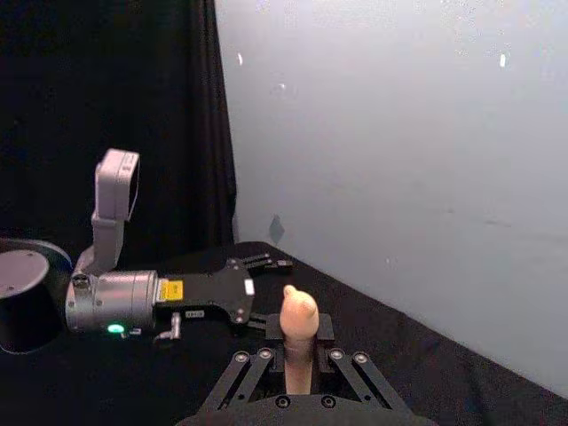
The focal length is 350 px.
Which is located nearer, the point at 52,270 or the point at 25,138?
the point at 52,270

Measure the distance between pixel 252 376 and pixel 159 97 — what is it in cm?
88.6

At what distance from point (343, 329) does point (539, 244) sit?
27.0 centimetres

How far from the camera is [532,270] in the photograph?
0.392 m

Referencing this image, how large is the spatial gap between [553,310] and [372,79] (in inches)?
15.00

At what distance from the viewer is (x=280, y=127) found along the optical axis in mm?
753

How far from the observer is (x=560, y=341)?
37.9 centimetres

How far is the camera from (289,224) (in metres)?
0.792

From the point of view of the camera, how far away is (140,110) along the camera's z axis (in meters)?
0.858

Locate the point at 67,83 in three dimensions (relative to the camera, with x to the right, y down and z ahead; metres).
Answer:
(-0.476, -0.287, 0.767)

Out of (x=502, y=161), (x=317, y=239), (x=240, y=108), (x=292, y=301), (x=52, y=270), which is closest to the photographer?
(x=292, y=301)

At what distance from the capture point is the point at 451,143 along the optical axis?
44.6 cm

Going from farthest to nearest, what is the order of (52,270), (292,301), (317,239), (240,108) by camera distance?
1. (240,108)
2. (317,239)
3. (52,270)
4. (292,301)

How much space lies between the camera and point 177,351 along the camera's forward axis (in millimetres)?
475

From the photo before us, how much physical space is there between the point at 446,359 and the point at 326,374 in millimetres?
387

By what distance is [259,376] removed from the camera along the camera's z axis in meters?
0.119

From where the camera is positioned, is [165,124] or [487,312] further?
[165,124]

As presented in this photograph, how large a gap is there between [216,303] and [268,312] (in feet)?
0.817

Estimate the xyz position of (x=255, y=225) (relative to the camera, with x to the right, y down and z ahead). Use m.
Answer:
(-0.071, 0.034, 0.932)

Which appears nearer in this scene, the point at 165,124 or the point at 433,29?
the point at 433,29

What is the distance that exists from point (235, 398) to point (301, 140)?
63.1cm

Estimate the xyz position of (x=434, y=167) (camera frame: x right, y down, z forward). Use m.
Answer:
(0.207, -0.062, 0.471)

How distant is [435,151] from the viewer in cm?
46.6
